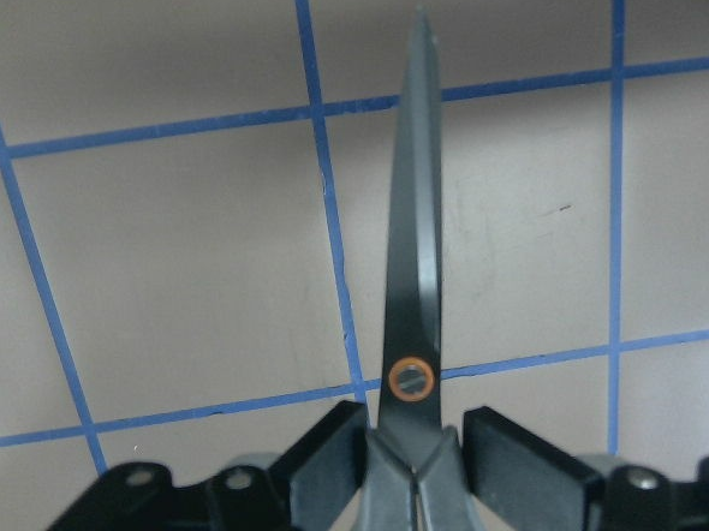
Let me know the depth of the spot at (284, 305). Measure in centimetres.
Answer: Depth: 46.5 cm.
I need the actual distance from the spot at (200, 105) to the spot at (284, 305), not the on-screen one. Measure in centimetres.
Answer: I'd say 17.1 cm.
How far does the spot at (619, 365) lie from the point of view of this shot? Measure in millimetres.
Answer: Around 498 mm.
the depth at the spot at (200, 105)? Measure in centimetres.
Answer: Its depth is about 42.2 cm.
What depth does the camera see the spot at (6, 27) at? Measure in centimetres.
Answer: Close to 40.0 cm.
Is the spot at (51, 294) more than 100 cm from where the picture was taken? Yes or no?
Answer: No
